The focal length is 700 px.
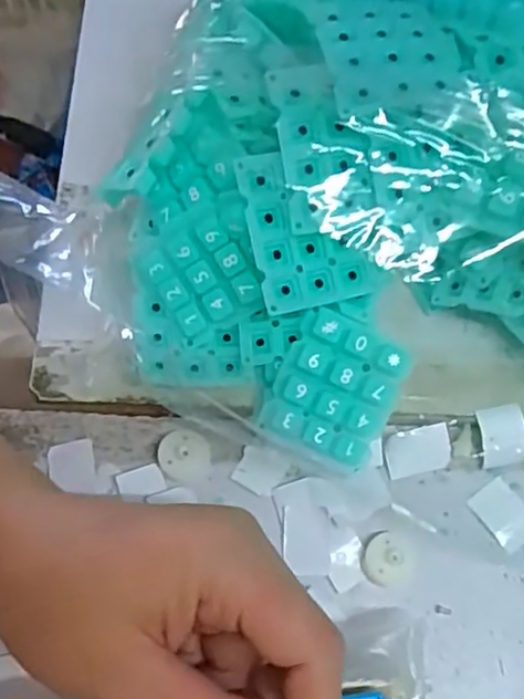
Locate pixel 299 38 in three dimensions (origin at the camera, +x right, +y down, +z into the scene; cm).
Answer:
(1.4, -11.3, 28.1)

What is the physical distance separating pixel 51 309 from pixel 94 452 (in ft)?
0.220

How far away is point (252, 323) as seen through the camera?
0.306 m

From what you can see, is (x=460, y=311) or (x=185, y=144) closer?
(x=185, y=144)

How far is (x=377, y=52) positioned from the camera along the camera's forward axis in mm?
277

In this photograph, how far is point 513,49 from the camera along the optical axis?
0.290m

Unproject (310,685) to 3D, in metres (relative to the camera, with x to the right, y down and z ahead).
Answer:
(0.014, 0.098, 0.190)

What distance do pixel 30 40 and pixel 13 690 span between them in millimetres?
1204

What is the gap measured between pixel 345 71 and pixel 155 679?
22.2 cm

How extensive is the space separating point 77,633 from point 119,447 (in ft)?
0.423

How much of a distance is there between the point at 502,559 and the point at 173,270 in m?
0.187

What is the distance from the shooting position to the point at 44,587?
199 mm

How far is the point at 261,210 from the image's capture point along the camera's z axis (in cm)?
28.3

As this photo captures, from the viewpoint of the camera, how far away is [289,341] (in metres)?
0.301

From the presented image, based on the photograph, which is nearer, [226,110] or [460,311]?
[226,110]

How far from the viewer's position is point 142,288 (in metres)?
0.308

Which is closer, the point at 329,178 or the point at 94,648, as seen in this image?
the point at 94,648

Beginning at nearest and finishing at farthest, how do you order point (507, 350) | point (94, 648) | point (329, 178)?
1. point (94, 648)
2. point (329, 178)
3. point (507, 350)

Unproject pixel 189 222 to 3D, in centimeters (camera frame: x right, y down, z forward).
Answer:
(-2.9, -4.9, 29.5)

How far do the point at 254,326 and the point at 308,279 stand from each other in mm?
33

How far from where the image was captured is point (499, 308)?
301 mm

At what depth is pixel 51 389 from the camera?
31.3 cm

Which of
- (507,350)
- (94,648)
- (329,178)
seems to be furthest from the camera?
(507,350)
